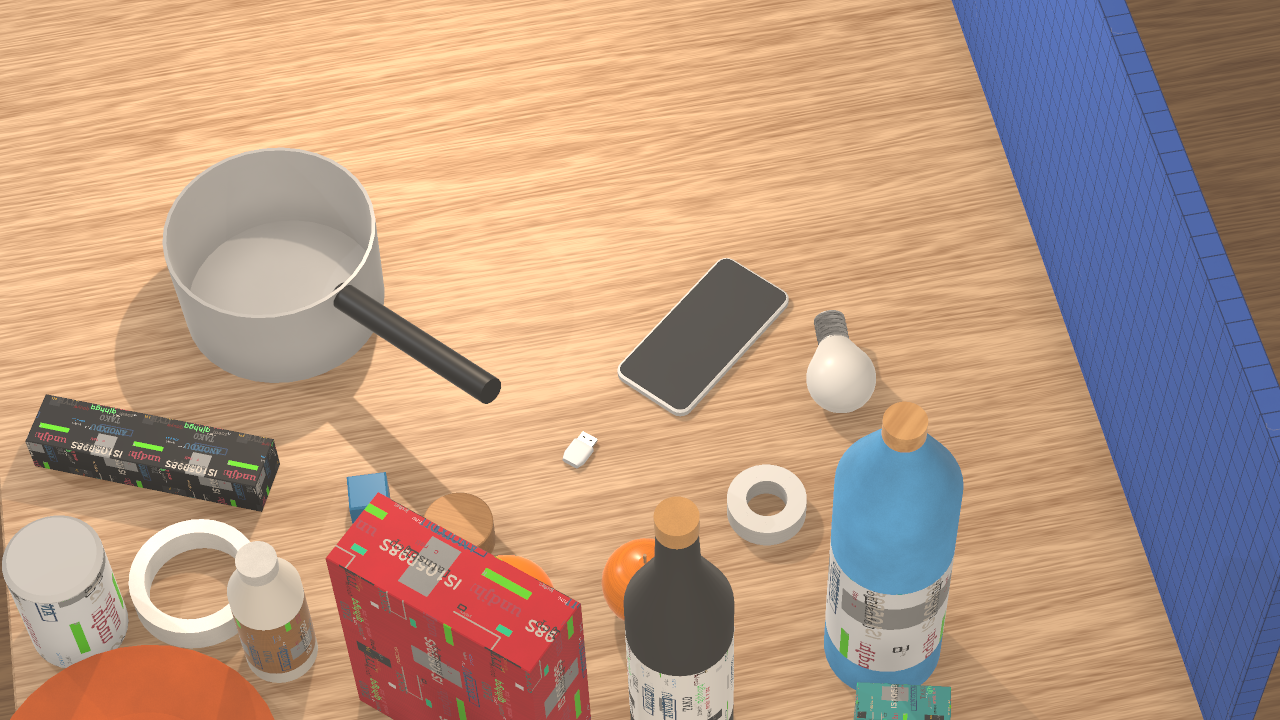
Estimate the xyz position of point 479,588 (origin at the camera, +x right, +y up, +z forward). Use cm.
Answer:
(-10.9, -15.5, 182.7)

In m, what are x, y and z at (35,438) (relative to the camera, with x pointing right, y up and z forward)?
(-0.474, -0.062, 2.113)

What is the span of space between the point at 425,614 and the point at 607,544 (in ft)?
0.98

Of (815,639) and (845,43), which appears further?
(845,43)

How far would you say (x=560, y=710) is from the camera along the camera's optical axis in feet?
6.19

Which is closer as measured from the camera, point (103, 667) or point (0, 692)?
point (103, 667)

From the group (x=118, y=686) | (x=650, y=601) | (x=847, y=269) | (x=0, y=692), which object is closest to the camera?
(x=650, y=601)

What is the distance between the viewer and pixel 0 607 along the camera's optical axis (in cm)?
315.8

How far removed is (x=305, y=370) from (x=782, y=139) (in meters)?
0.46

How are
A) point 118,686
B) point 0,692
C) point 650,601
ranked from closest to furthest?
1. point 650,601
2. point 118,686
3. point 0,692

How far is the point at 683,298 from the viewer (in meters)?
2.21

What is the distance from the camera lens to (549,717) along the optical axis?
6.143 ft

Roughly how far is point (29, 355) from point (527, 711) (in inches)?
23.86

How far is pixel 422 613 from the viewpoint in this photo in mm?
1819

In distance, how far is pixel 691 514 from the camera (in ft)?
5.75

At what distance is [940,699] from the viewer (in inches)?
75.39

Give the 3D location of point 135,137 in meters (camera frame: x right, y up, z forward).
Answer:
(-0.436, 0.192, 2.331)

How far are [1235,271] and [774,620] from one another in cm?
151.5

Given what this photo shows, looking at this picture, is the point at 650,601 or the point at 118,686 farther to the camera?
the point at 118,686

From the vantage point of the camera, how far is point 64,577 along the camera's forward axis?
1.96 meters

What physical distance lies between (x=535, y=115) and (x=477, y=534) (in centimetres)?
43.8

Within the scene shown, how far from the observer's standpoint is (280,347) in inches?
84.24

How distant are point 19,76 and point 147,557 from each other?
53.2 centimetres
